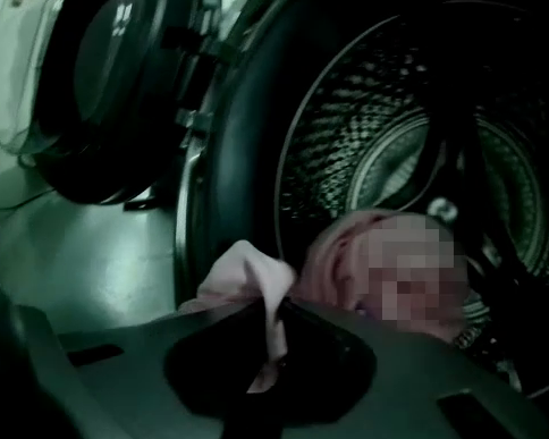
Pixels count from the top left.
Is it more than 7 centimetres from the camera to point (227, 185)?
Yes.
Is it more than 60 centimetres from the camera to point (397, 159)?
No.
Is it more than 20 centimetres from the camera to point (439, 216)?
Yes.
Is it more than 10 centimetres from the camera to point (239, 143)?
Yes.
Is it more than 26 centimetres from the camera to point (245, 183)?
No.
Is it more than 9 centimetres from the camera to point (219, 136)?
Yes.
